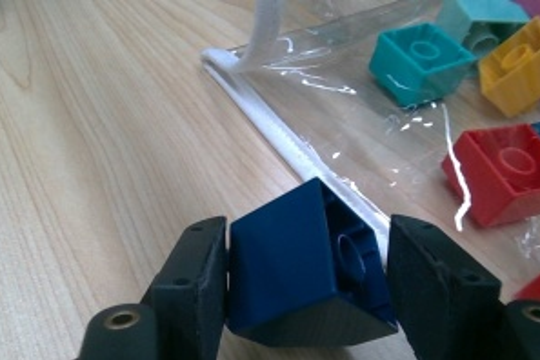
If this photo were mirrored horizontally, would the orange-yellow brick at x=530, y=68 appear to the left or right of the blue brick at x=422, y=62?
left
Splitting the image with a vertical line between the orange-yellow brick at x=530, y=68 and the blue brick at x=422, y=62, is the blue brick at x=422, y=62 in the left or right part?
left
